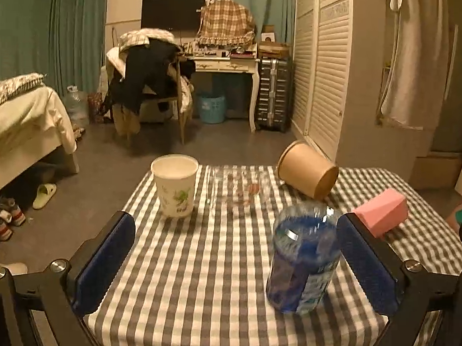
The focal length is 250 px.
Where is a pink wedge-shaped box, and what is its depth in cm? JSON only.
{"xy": [384, 212], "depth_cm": 29.6}
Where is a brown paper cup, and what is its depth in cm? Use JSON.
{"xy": [303, 167], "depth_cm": 40.8}
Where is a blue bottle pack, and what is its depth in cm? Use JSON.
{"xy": [305, 241], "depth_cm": 18.8}
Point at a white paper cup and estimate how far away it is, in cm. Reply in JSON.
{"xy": [176, 192], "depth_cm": 33.9}
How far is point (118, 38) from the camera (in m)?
2.536
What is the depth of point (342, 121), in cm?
119.2
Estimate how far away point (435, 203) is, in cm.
120.8
